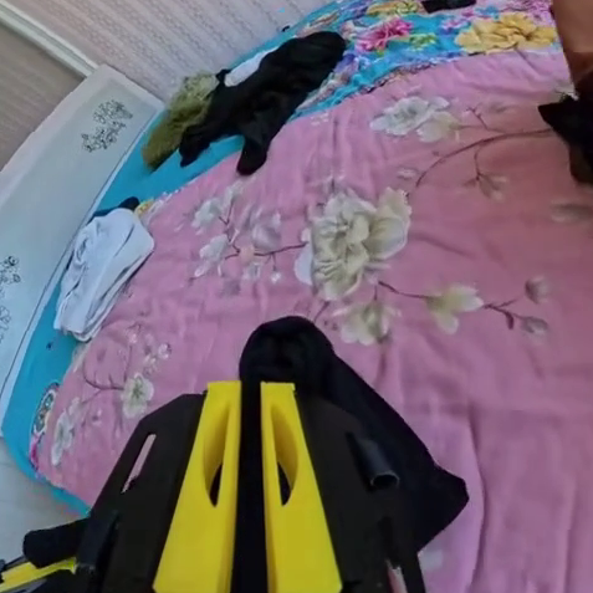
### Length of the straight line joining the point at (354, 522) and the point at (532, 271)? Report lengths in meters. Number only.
0.279

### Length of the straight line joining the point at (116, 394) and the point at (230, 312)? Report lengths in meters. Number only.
0.241

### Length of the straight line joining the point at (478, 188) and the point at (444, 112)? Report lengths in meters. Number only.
0.156

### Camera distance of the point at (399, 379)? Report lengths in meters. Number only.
0.267

